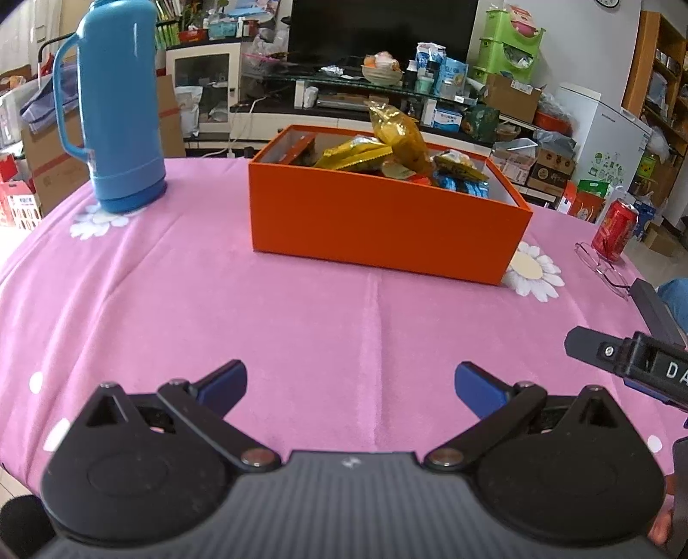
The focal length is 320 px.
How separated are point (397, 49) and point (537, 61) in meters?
1.03

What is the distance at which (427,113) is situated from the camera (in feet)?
4.72

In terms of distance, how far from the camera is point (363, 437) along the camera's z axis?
7.95 inches

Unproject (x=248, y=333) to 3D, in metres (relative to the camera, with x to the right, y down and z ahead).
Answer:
(-0.088, 0.040, 0.255)

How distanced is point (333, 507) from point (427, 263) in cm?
30.1

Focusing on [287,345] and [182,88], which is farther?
[182,88]

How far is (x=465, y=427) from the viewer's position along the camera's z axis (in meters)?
0.21

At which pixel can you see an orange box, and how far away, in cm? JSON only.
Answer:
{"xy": [379, 223], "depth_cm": 30.3}

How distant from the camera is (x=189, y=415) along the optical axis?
0.07 metres

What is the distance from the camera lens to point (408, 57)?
143.2cm

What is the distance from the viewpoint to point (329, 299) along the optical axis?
299 millimetres

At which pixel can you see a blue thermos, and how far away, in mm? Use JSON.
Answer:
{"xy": [121, 107], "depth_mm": 287}

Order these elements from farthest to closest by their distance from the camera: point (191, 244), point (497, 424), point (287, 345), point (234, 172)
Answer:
point (234, 172) → point (191, 244) → point (287, 345) → point (497, 424)

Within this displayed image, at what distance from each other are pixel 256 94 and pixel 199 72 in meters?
0.38

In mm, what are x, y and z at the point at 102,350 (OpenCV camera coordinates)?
(-219, 57, 210)

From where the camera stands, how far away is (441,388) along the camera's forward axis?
0.24 m

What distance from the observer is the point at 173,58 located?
1.24 metres

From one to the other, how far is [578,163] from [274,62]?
5.904ft

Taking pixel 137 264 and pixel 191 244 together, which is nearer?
pixel 137 264
